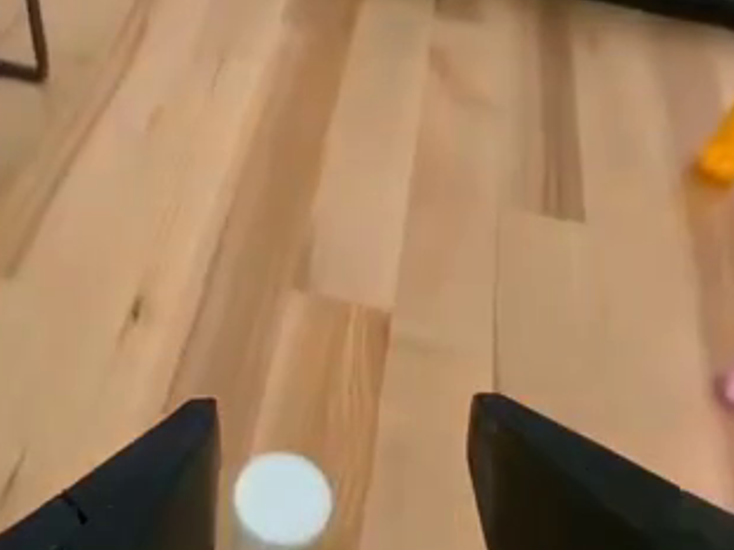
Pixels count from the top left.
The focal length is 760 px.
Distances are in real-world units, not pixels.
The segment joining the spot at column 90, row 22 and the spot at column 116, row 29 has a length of 0.016 metres.
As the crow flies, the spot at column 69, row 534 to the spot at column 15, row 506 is 0.204 metres.
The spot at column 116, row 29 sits 0.409 metres from the camera.
